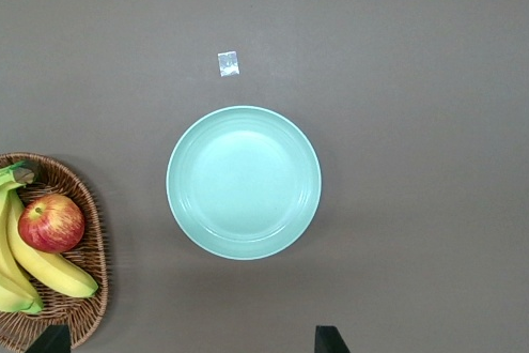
Looking at the image, the plate at pixel 244,173 is positioned relative to the small pale scrap in this vertical direction: down.
The gripper lines up with the plate at pixel 244,173 by moving to the right.
As seen in the photo, from the small pale scrap the gripper is off to the left.
